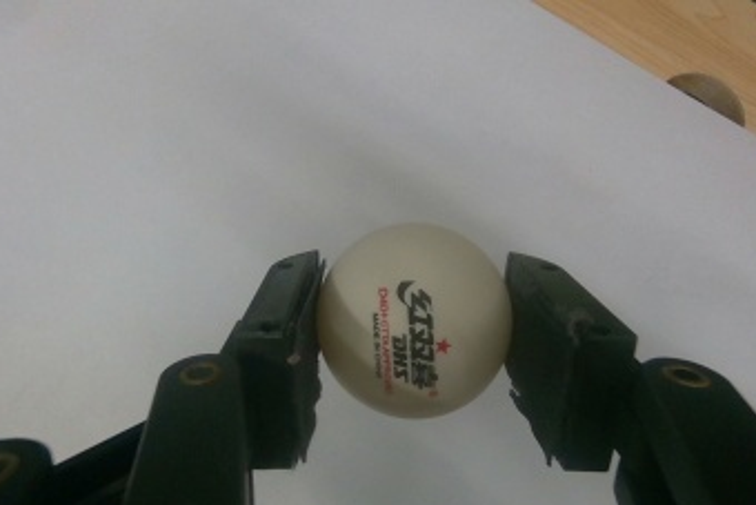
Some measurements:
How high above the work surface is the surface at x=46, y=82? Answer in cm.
It's 0.0 cm up.
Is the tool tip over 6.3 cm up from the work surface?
Yes.
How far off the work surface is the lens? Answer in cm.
It's 21.3 cm up.
